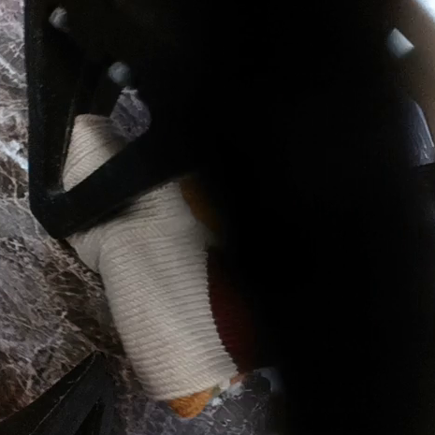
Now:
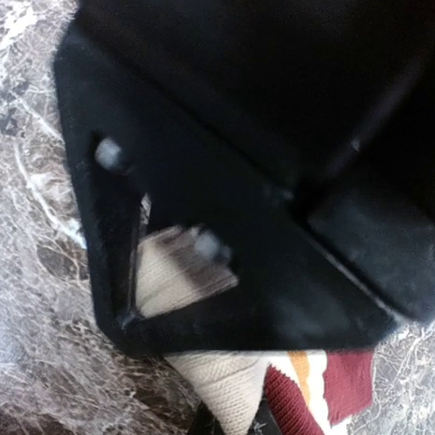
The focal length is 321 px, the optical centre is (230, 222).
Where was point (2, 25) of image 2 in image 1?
out of view
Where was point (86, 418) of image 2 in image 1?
[18, 339]
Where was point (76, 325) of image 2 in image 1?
[11, 241]
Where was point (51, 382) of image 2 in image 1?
out of view
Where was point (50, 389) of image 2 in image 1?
out of view
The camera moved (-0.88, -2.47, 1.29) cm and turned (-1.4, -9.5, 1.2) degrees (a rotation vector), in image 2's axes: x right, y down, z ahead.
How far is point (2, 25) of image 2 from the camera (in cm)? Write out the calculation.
In image 1: out of view, so can't triangulate
Depth ≈ 8.4 cm
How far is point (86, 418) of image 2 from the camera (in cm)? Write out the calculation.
In image 1: (18, 339)
Lens distortion: too large to triangulate
Depth ≈ 8.2 cm
